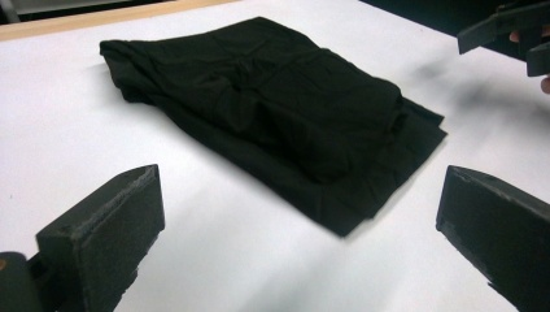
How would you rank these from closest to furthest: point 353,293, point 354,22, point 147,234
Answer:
point 147,234, point 353,293, point 354,22

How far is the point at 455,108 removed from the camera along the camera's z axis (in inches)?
11.82

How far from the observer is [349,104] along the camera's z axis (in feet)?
0.856

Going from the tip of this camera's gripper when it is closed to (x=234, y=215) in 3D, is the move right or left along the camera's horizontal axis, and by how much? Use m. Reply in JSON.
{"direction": "left", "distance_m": 0.035}

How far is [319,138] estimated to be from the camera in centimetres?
20.8

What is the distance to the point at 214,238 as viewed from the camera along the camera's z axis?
0.158 m

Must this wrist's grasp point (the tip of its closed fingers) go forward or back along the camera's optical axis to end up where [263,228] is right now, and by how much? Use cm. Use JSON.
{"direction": "forward", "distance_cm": 5.5}

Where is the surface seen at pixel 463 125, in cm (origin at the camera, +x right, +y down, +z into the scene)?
(19.0, -3.0, 27.8)

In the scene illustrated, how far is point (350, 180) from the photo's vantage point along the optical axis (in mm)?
200

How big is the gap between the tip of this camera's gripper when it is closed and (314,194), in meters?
0.079

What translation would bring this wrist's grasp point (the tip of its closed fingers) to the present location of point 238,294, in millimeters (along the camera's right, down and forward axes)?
(-28, 62, 27)

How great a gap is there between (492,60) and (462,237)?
0.475 metres

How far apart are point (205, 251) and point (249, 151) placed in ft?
0.252

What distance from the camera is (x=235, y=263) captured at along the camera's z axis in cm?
15.0

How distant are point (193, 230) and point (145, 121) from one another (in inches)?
4.17

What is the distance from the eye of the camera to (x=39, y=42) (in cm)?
28.6

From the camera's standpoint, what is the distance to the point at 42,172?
0.572 ft

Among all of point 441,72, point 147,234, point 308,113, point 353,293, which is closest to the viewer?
point 147,234

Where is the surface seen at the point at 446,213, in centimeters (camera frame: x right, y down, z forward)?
(5.0, 1.7, 8.0)

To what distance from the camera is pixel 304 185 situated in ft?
0.627

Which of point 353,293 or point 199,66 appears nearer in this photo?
point 353,293

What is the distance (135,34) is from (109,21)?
0.345 ft

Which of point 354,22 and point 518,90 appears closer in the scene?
point 518,90

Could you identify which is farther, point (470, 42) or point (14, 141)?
point (470, 42)

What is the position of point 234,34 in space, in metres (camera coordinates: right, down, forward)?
(-0.048, -0.146, 0.339)

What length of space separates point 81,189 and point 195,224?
0.074m

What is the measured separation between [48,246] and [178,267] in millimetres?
101
